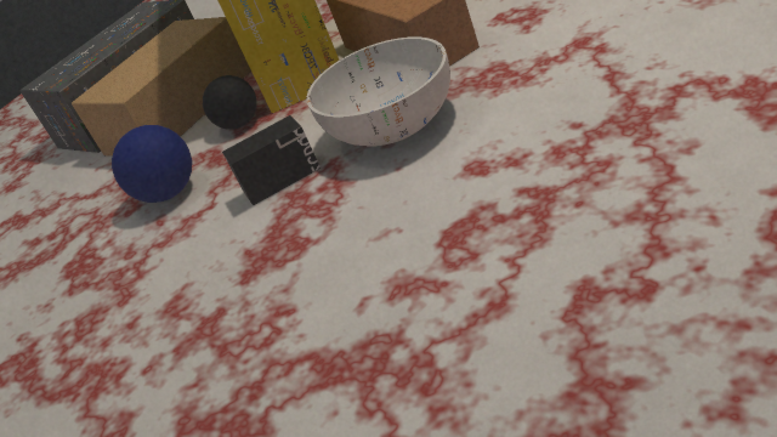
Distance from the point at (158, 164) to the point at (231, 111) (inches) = 3.5
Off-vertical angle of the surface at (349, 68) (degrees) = 6
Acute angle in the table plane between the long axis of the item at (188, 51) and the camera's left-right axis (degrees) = 59
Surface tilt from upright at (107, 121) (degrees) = 0
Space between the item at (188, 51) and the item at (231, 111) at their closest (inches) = 1.3
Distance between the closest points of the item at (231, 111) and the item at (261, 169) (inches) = 3.3
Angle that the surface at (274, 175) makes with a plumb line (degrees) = 0
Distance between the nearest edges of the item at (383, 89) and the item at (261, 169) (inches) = 0.4
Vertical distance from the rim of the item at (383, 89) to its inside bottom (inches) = 1.6
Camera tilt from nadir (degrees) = 56
